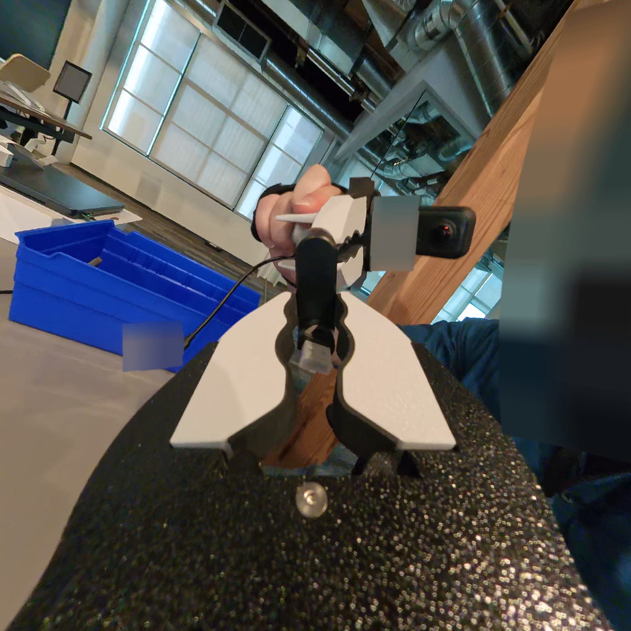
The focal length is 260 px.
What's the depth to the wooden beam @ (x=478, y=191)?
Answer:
Roughly 77.1 cm.
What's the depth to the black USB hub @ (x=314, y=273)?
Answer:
Roughly 12.3 cm.
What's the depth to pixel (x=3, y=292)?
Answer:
Roughly 31.9 cm.
